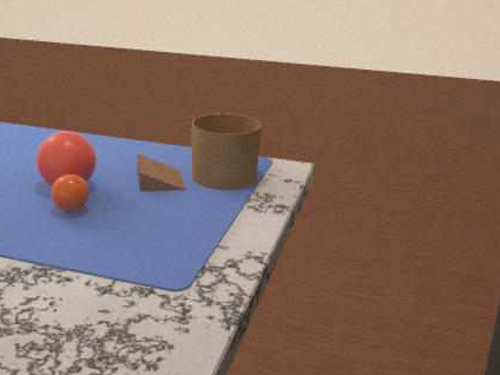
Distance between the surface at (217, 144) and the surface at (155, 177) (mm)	81
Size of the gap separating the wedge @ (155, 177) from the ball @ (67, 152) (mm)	49
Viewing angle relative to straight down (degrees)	67
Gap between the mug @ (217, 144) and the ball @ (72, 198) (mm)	136
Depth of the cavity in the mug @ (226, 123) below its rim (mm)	64
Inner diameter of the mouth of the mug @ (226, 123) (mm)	79
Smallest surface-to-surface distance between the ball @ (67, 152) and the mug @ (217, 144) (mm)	114
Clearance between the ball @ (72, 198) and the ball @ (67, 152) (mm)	12
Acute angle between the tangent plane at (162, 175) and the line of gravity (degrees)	67
